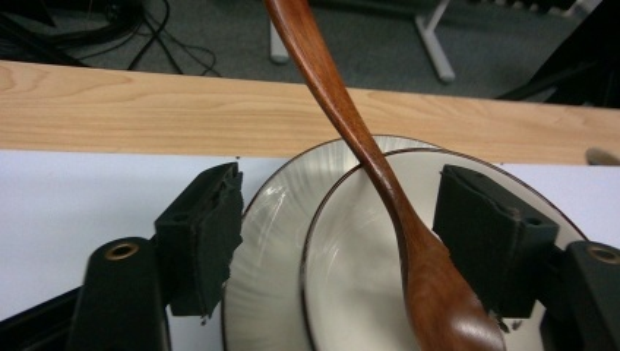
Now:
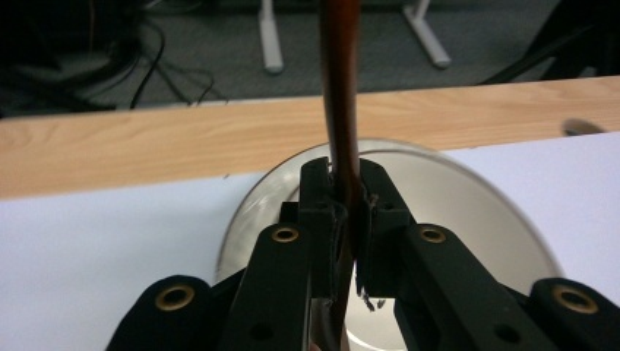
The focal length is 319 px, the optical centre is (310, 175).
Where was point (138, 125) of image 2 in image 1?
[141, 87]
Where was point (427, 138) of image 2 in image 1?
[451, 147]
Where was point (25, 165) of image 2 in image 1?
[3, 113]
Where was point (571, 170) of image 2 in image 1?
[600, 201]
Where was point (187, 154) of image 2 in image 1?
[194, 127]
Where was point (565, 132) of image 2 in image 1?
[587, 161]
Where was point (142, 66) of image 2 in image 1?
[143, 34]
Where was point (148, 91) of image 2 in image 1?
[146, 61]
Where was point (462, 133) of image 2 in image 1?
[487, 147]
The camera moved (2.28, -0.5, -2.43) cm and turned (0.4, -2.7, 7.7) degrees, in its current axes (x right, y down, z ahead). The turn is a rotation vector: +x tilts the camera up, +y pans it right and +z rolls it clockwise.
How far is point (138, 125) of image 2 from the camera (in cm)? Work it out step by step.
Same point in image 1: (141, 87)
Lens distortion: small
Corrected for the turn = (141, 87) rotated by (-0.4, 2.7, -7.7) degrees = (150, 113)
Disparity in x = 150 - 138 = 12 px
Pixels from centre = 150 - 310 = -160 px
Depth = (focal length × move right - pixels from centre × move ahead) / disparity = (319 × 2.28 - (-160) × (-2.43)) / 12 = (727.32 - 388.8) / 12 = 338.52 / 12 = 28.2 cm
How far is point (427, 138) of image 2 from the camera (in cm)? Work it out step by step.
Same point in image 1: (451, 147)
Lens distortion: small
Corrected for the turn = (451, 147) rotated by (-0.4, 2.7, -7.7) degrees = (464, 129)
Disparity in x = 464 - 427 = 37 px
Pixels from centre = 464 - 310 = 154 px
Depth = (focal length × move right - pixels from centre × move ahead) / disparity = (319 × 2.28 - 154 × (-2.43)) / 37 = (727.32 - (-374.22)) / 37 = 1101.54 / 37 = 29.8 cm
